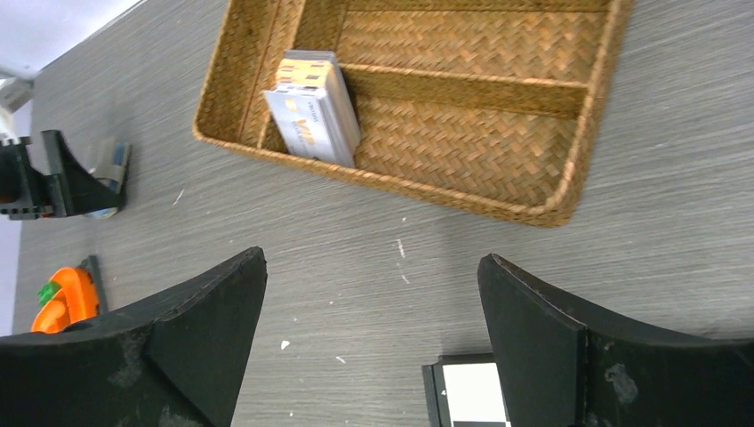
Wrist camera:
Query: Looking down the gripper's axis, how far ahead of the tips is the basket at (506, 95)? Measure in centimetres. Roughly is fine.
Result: 16
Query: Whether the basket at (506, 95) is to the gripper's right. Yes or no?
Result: Yes
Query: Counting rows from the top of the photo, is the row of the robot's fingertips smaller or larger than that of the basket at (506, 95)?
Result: Larger
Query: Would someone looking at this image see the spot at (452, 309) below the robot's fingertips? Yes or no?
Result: Yes
